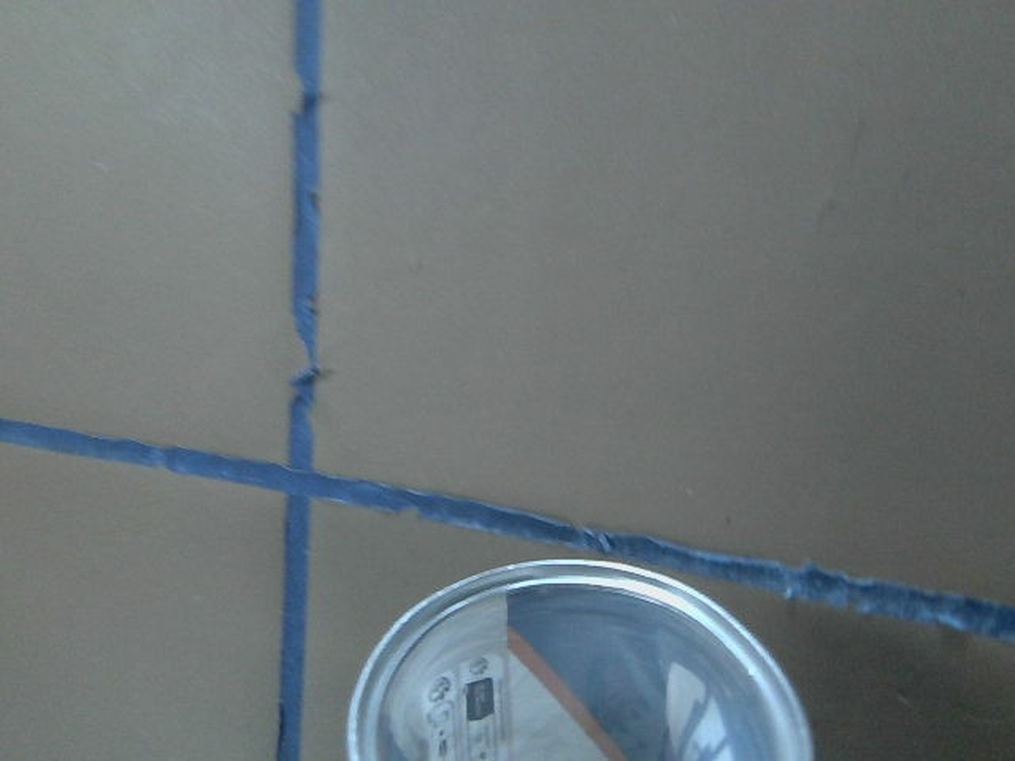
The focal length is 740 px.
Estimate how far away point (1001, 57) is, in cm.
19.2
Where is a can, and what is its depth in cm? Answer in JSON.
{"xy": [544, 658], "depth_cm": 15.8}
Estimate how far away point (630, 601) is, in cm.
15.4
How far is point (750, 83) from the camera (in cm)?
21.0
